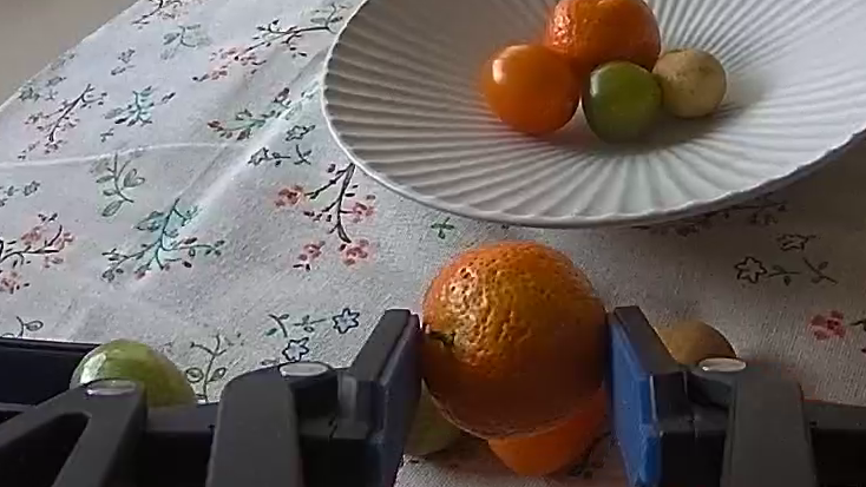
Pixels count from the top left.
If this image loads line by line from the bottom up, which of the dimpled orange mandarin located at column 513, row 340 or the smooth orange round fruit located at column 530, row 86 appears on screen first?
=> the dimpled orange mandarin
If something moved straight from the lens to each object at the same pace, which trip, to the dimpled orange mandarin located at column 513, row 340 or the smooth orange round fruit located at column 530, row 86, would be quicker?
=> the dimpled orange mandarin
